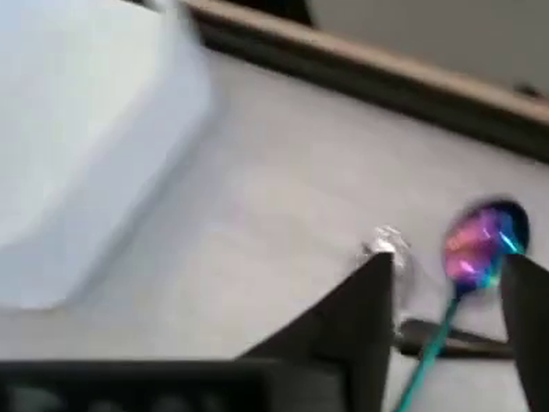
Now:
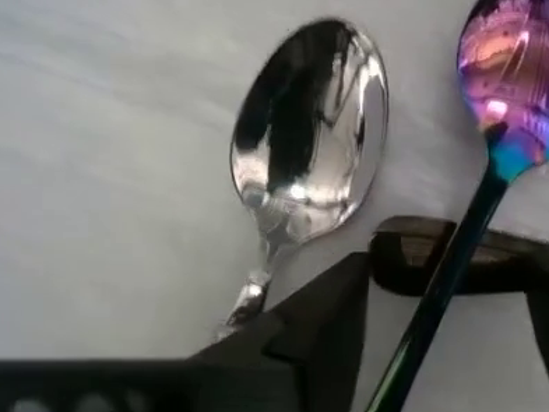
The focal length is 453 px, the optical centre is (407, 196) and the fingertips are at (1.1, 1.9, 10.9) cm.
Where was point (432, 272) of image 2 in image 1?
[424, 344]
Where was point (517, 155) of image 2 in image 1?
[468, 286]
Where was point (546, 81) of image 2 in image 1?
[489, 254]
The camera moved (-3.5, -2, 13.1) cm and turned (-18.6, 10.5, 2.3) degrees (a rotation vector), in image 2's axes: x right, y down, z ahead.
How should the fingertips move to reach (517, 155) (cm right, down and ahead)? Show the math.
Same point in image 1: (468, 286)
Lens distortion: small
With the camera's turn undone = (468, 286) rotated by (18.6, -10.5, -2.3) degrees = (384, 136)
Parallax in x = 384 - 517 = -133 px
Pixels from centre = 384 - 407 = -23 px
Depth = (focal length * move right - pixels from centre * move ahead) / parallax = (453 * (-3.5) - (-23) * 13.1) / (-133) = (-1585.5 - (-301.3)) / (-133) = -1284.2 / (-133) = 9.7 cm
Right of the camera = (x - centre x) * depth / focal length = (517 - 407) * 9.7 / 453 = 2.4 cm
Down from the camera = (y - centre y) * depth / focal length = (155 - 196) * 9.7 / 453 = -0.9 cm
From the fingertips = (right, down, depth) - fingertips = (2.4, -0.9, 9.7) - (1.1, 1.9, 10.9) = (1.3, -2.8, -1.2) cm
Between the fingers? no
